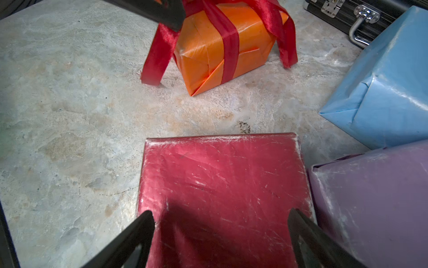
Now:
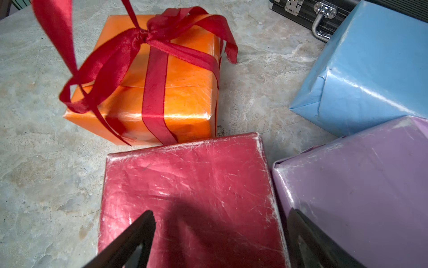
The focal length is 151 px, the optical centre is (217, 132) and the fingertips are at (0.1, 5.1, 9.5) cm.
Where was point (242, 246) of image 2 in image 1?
[278, 246]
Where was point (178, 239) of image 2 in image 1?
[212, 229]
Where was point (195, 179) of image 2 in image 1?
[231, 172]
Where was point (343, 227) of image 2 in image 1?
[386, 241]
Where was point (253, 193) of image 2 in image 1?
[291, 194]
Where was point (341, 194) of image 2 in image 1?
[384, 207]
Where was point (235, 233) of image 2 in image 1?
[270, 231]
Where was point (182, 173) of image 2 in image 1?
[219, 165]
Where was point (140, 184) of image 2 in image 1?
[177, 171]
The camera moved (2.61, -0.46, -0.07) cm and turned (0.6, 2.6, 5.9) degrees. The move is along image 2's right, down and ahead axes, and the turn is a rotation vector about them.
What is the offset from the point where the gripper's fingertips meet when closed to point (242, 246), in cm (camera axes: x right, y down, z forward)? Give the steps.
In image 1: (278, 246)
Lens distortion: small
Corrected for the turn = (278, 246) rotated by (-0.6, -2.6, -5.9) degrees = (282, 240)
Disparity in x = 282 - 242 = 40 px
Pixels from centre = 282 - 217 = 65 px
Depth = (focal length · move right - pixels from centre · move ahead) / disparity = (151 · 2.61 - 65 · (-0.07)) / 40 = (394.11 - (-4.55)) / 40 = 398.66 / 40 = 10.0 cm
Right of the camera ≈ 1.6 cm
Down from the camera ≈ 7.0 cm
From the fingertips = (right, down, depth) - fingertips = (1.6, 7.0, 10.0) - (0.1, 5.1, 9.5) = (1.5, 1.9, 0.5) cm
Would closing now pinch that exact spot? no
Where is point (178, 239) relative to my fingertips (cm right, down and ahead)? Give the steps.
In image 1: (212, 229)
Lens distortion: small
Corrected for the turn = (212, 229) rotated by (-0.6, -2.6, -5.9) degrees = (215, 232)
Disparity in x = 215 - 178 = 37 px
Pixels from centre = 215 - 217 = -2 px
Depth = (focal length · move right - pixels from centre · move ahead) / disparity = (151 · 2.61 - (-2) · (-0.07)) / 37 = (394.11 - 0.14) / 37 = 393.97 / 37 = 10.6 cm
Right of the camera ≈ -2.8 cm
Down from the camera ≈ 7.0 cm
From the fingertips = (right, down, depth) - fingertips = (-2.8, 7.0, 10.6) - (0.1, 5.1, 9.5) = (-2.9, 1.9, 1.1) cm
Would closing now pinch that exact spot? no
